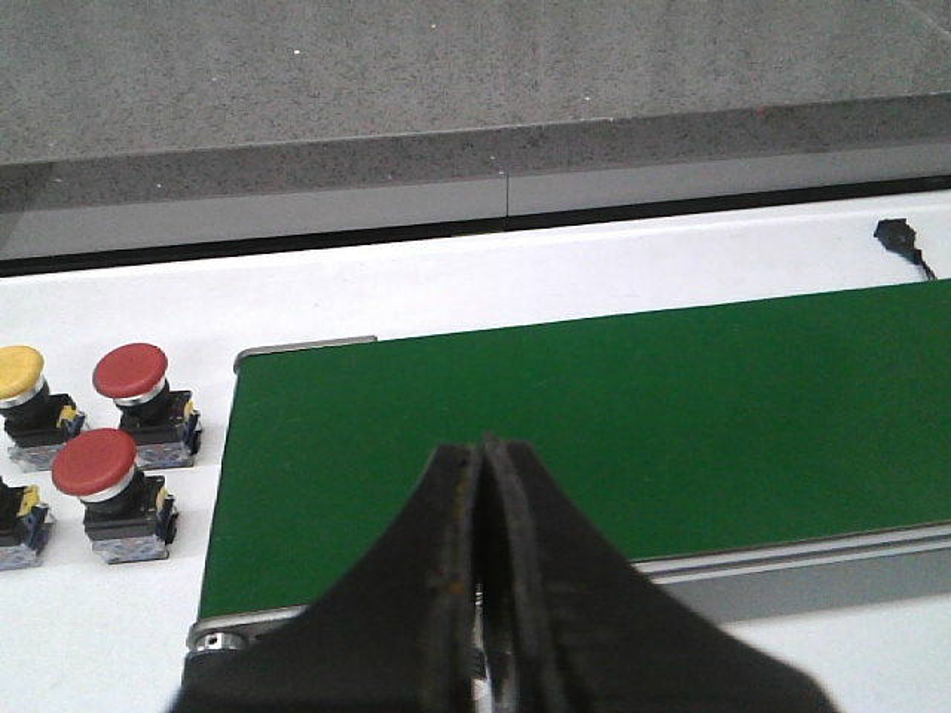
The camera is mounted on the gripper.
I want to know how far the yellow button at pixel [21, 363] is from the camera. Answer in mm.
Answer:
about 398 mm
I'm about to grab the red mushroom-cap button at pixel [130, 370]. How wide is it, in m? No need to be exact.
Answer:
about 0.04 m
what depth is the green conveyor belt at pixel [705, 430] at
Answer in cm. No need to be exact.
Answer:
about 36 cm
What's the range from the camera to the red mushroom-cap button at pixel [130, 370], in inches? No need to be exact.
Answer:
about 15 in
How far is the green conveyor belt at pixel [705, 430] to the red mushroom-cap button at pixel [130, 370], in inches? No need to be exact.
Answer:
about 12 in
